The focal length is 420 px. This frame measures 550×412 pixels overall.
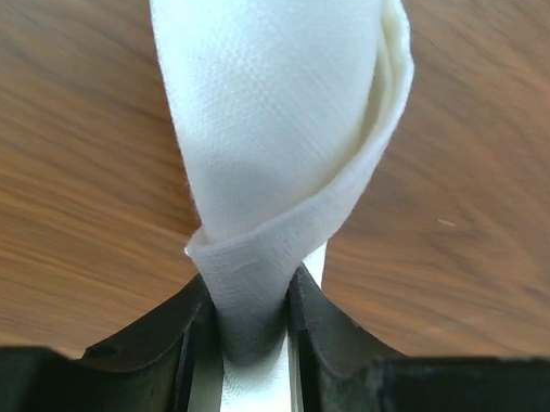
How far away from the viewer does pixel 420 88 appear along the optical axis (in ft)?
0.380

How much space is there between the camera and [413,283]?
0.170 meters

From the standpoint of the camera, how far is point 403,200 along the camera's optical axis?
0.466 feet

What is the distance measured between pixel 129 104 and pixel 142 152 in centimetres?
1.6

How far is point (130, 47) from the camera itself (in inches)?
4.23

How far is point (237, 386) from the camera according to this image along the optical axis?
13.6cm

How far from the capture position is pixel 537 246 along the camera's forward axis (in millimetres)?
157

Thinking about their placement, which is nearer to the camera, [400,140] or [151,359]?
[151,359]

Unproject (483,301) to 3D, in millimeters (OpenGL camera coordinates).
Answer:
(89, -41, -179)

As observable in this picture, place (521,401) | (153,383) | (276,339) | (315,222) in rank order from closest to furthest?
(521,401) < (153,383) < (315,222) < (276,339)

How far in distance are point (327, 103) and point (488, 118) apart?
0.191 feet

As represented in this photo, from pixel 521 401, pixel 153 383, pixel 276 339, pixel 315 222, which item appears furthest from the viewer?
pixel 276 339

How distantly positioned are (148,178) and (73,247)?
0.148 ft

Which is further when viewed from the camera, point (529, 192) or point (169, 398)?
point (529, 192)

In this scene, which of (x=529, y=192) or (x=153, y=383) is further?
(x=529, y=192)

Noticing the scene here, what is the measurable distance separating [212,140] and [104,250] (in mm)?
81

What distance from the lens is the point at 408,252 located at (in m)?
0.158

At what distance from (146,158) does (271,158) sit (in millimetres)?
50

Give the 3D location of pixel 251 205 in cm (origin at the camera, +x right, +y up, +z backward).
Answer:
(-0.6, 0.0, -10.5)

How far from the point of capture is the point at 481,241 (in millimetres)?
155

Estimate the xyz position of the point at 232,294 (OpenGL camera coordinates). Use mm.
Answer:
(-11, -24, -115)

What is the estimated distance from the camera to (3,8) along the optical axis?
0.101 meters
